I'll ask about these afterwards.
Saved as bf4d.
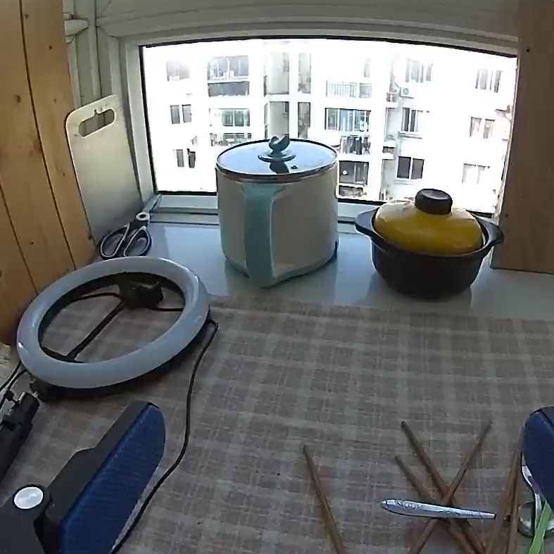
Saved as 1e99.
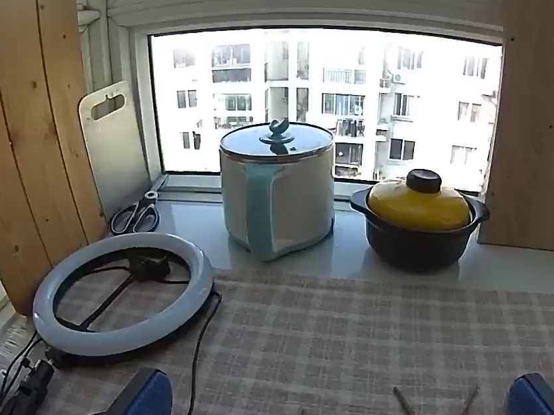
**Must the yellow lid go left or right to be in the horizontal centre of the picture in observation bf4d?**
left

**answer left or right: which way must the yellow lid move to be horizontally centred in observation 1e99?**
left

